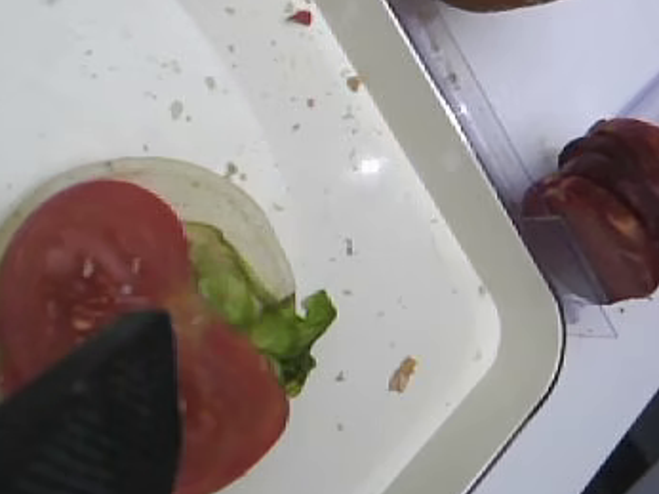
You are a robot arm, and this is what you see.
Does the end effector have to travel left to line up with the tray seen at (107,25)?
yep
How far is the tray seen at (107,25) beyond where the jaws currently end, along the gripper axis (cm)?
16.5
